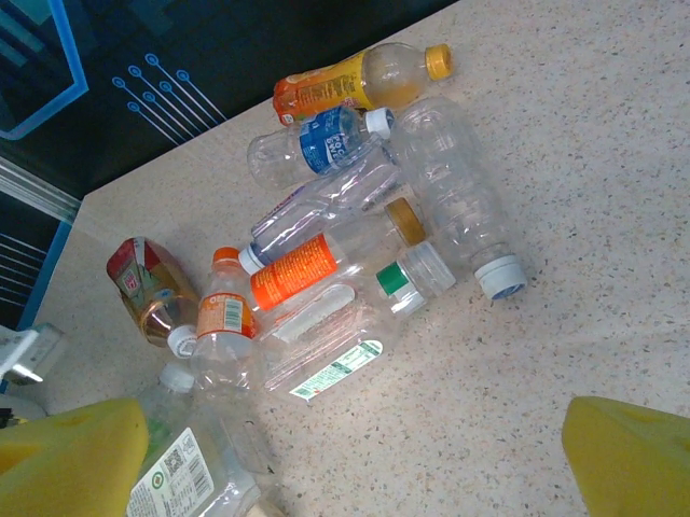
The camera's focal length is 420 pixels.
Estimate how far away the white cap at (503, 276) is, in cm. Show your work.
Physical size ≈ 2.9 cm
Opposite edges: (482, 287), (520, 268)
Apparent size = √((520 - 482)² + (287 - 268)²) = 42 px
Distance = focal length · physical size / apparent size = 420 · 2.9 / 42 = 29.0 cm
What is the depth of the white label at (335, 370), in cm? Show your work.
Physical size ≈ 7.6 cm
Opposite edges: (297, 395), (379, 342)
Apparent size = √((379 - 297)² + (395 - 342)²) = 98 px
Distance = focal length · physical size / apparent size = 420 · 7.6 / 98 = 32.6 cm
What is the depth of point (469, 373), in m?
0.297
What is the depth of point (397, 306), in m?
0.309
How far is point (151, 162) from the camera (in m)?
0.730
